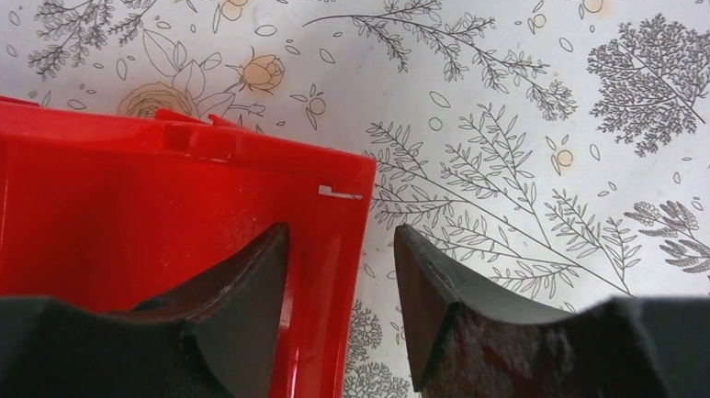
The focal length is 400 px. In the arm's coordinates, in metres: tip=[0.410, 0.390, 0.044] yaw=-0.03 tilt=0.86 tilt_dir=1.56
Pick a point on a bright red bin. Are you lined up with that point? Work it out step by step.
Bright red bin: at (96, 198)
Going straight down, the gripper lands at: (340, 231)
Gap right in the image ≈ -0.110 m
Gap up in the image ≈ 0.013 m
Image right, in the arm's axes = (cos(yaw), sin(yaw)) = (cos(-0.03), sin(-0.03)) = (1.000, -0.030)
Image up, in the arm's axes = (-sin(yaw), cos(yaw)) = (0.030, 1.000)
Move = gap right × image right + gap up × image up = -0.110 × (1.000, -0.030) + 0.013 × (0.030, 1.000) = (-0.110, 0.016) m
Goal = tip + move = (0.410, 0.390) + (-0.110, 0.016) = (0.300, 0.406) m
Length of the move = √((-0.110)² + 0.016²) = 0.111 m
Lined up (within 0.02 m)? 0.111 ≥ 0.02, so no
